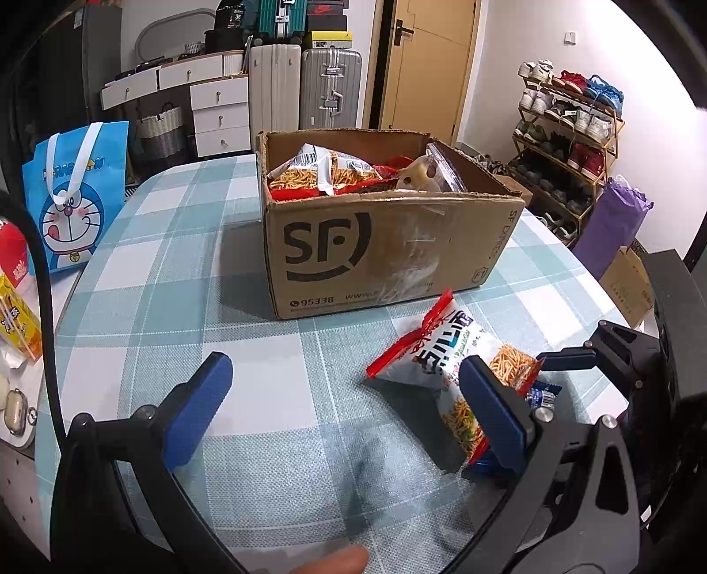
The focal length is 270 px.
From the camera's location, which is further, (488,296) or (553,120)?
(553,120)

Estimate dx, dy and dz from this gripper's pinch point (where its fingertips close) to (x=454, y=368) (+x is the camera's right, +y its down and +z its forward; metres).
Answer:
(0.075, 0.028, 0.040)

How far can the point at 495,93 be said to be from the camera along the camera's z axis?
6.628 ft

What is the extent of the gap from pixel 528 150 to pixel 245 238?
2.420 metres

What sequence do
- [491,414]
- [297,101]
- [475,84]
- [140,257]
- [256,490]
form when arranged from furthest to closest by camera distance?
[475,84], [297,101], [140,257], [256,490], [491,414]

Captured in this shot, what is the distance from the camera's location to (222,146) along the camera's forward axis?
6.554 ft

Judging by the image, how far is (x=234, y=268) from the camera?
1.030ft

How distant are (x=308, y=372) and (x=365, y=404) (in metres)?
0.055

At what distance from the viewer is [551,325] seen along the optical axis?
27.1cm

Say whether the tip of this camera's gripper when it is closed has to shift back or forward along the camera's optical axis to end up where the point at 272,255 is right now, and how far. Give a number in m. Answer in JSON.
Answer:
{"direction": "forward", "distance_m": 0.065}

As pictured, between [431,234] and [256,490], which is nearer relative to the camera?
[256,490]

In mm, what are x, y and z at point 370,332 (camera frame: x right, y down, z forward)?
(23, 52, 252)

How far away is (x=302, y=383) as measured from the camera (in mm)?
212

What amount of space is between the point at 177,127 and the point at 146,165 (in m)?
0.485

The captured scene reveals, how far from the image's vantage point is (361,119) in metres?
2.528

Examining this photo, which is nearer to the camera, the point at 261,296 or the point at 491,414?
the point at 491,414

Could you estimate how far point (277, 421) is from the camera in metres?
0.187

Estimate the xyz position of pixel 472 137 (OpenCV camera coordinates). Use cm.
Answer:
(145.4, -159.9, 258.1)

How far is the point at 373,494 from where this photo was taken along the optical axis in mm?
149

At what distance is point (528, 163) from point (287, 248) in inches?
95.36

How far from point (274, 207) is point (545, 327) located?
0.331 meters

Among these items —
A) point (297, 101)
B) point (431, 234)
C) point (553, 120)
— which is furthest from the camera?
point (297, 101)

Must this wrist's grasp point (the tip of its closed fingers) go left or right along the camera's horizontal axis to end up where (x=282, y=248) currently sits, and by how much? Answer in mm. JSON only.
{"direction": "left", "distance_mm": 46}

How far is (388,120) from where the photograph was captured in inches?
92.99

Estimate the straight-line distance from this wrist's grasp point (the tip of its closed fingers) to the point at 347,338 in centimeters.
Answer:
11.8

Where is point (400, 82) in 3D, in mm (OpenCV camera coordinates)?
(524, -1874, 2095)

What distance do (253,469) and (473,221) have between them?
0.907 feet
